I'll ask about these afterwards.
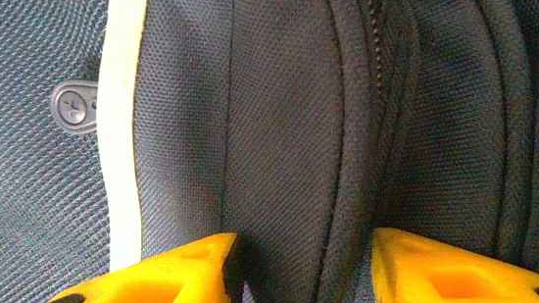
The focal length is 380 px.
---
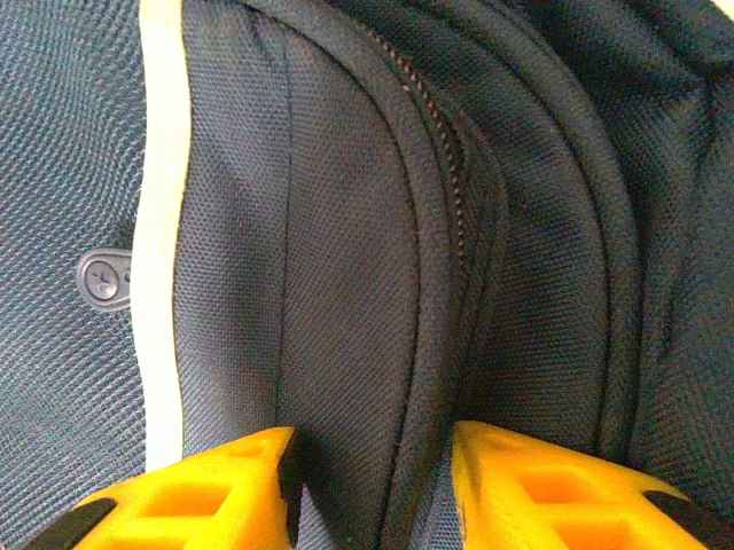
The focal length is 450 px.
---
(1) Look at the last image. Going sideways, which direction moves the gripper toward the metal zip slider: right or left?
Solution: left
